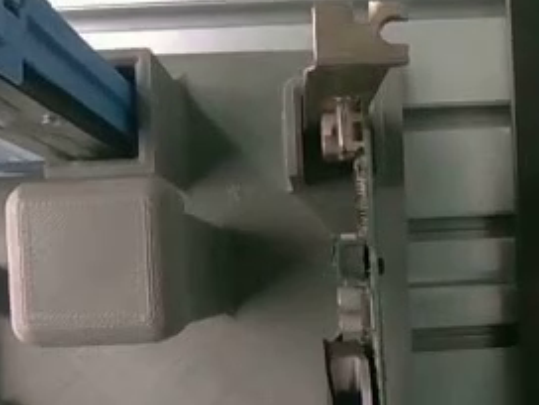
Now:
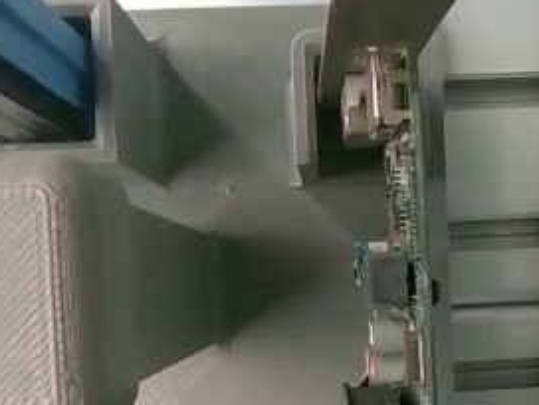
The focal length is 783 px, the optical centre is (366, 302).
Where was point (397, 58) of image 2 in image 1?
[355, 105]
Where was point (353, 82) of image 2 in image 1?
[327, 118]
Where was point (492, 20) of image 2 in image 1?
[441, 61]
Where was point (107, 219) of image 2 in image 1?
[173, 214]
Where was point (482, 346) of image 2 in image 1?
[435, 316]
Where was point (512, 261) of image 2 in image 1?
[458, 249]
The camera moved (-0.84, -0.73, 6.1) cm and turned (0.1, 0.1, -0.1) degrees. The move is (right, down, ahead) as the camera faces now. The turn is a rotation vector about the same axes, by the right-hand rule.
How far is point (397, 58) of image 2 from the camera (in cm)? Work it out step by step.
In image 1: (355, 105)
Lens distortion: small
Without the rotation = (355, 105) rotated by (-0.1, -0.1, 0.1) degrees = (354, 106)
Disparity in y = 106 - 58 = 48 px
Pixels from centre = 106 - 302 = -196 px
Depth = (focal length * move down - pixels from centre * move ahead) / disparity = (783 * (-0.73) - (-196) * 6.1) / 48 = (-571.59 - (-1195.6)) / 48 = 624.01 / 48 = 13.0 cm
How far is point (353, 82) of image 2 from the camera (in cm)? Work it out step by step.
In image 1: (327, 118)
Lens distortion: small
Without the rotation = (327, 118) rotated by (-0.1, -0.1, 0.1) degrees = (326, 119)
Disparity in y = 119 - 82 = 37 px
Pixels from centre = 119 - 302 = -183 px
Depth = (focal length * move down - pixels from centre * move ahead) / disparity = (783 * (-0.73) - (-183) * 6.1) / 37 = (-571.59 - (-1116.3)) / 37 = 544.71 / 37 = 14.7 cm
